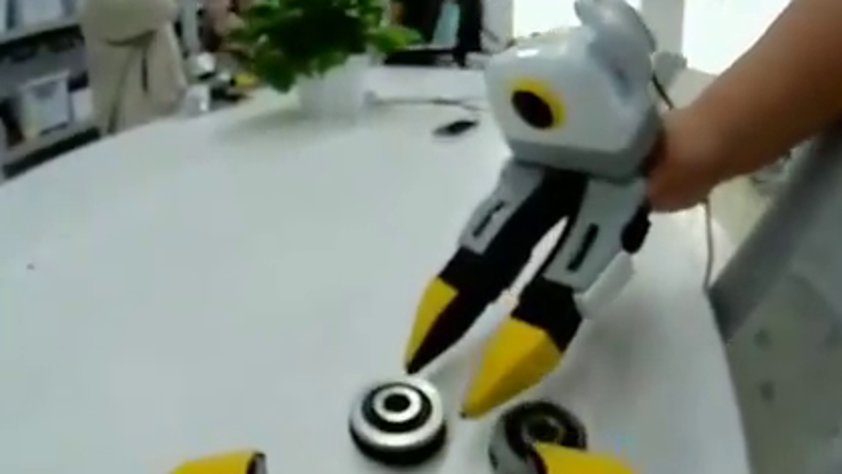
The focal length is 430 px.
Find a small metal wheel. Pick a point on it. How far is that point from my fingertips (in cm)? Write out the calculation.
Where the fingertips would meet: pixel (402, 455), depth ≈ 11.6 cm
Small metal wheel: pixel (394, 420), depth ≈ 16.9 cm
Forward = object depth − fingertip depth = 16.9 − 11.6 = 5.3 cm
Right of the fingertips ≈ -0.2 cm
Down from the fingertips ≈ 1.0 cm
Total distance = √(forward² + right² + down²) = √(5.3² + (-0.2)² + 1.0²) = 5.4 cm
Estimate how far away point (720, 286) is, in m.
0.27
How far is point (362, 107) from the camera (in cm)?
87.2
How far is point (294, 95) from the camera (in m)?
1.15
